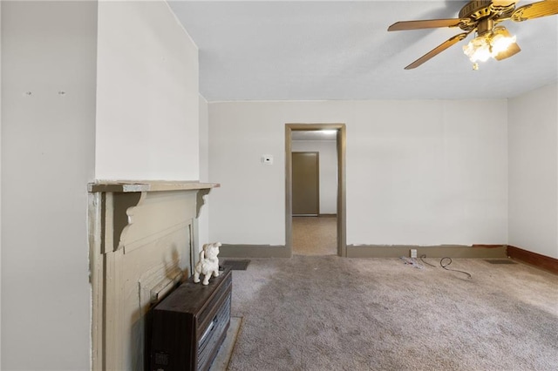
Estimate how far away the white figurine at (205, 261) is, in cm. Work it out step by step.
Edge pixels: (208, 243), (205, 285)
Real span ≈ 26.8 cm
Apparent span = sqrt((208 - 205)^2 + (285 - 243)^2) = 42 px
Focal length ≈ 220 px
Distance from the camera = focal length * real span / apparent span = 220 * 26.8 / 42 = 140.4 cm
